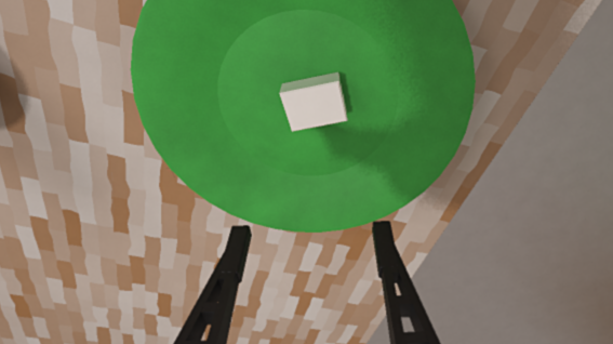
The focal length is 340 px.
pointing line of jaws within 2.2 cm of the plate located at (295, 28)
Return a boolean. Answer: false
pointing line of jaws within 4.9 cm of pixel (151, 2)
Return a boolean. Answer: false
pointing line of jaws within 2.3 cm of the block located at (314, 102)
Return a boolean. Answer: true
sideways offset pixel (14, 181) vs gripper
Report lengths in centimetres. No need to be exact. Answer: left: 26
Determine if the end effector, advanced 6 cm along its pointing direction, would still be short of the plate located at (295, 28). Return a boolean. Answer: true
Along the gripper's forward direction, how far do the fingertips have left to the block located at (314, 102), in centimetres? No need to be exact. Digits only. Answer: 10
